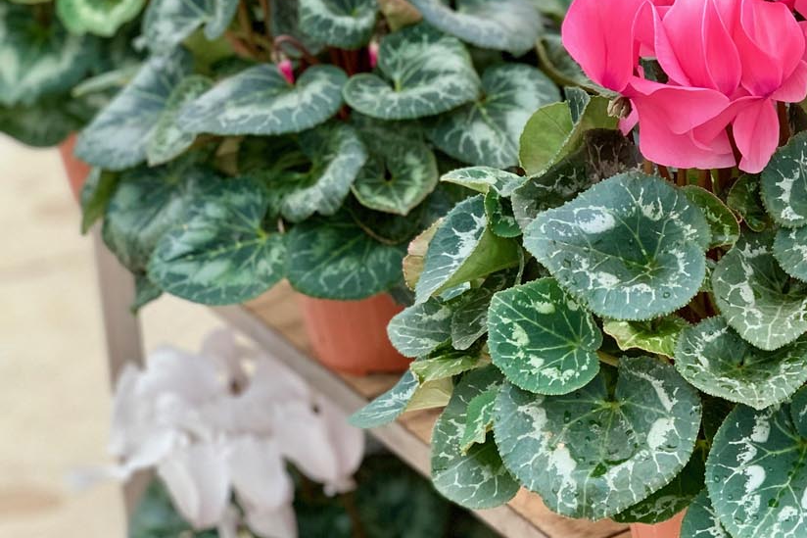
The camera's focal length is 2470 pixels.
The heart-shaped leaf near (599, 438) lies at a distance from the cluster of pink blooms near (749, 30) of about 22 centimeters.
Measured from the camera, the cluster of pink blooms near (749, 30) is 121 centimeters away.
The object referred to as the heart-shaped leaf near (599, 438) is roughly 10 centimeters long.
